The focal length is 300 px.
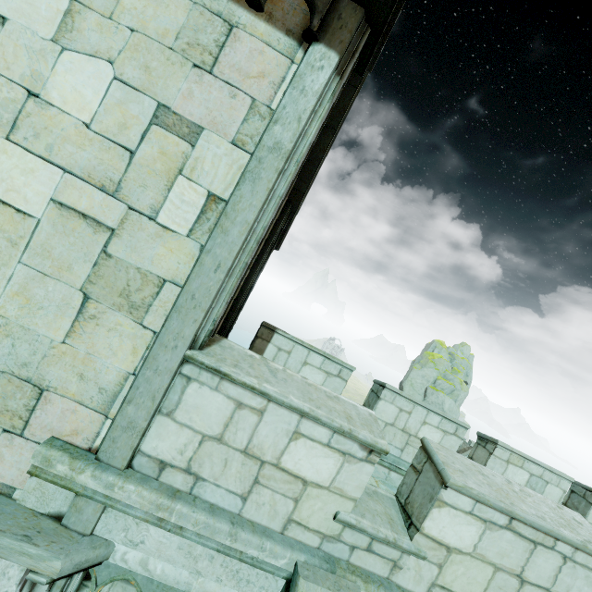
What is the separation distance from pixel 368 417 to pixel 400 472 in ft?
14.5

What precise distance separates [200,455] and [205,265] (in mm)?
1784

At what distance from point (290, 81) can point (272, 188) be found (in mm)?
975

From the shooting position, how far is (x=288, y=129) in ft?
8.71

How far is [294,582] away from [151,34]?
496 centimetres

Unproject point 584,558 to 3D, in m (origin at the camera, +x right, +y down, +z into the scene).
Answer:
(3.11, 2.83, 3.20)

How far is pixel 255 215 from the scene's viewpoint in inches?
105

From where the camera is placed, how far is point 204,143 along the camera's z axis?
2.66 metres

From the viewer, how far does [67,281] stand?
103 inches

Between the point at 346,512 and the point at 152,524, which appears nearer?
the point at 152,524

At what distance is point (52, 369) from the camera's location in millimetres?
2645

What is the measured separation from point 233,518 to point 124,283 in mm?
2415

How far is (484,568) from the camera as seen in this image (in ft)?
10.2

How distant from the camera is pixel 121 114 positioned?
2.59m

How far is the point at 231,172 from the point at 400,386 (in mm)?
47340

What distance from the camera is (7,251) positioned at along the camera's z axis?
101 inches

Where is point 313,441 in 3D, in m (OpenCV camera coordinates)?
(0.17, 1.42, 2.89)

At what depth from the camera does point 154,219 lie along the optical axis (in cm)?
265

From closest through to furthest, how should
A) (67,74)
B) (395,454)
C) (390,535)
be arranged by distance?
(67,74) → (390,535) → (395,454)

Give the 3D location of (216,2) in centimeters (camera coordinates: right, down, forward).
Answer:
(-70, -259, 261)

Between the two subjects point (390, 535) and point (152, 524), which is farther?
point (390, 535)

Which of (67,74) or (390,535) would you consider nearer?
(67,74)

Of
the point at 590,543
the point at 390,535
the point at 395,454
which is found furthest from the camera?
the point at 395,454
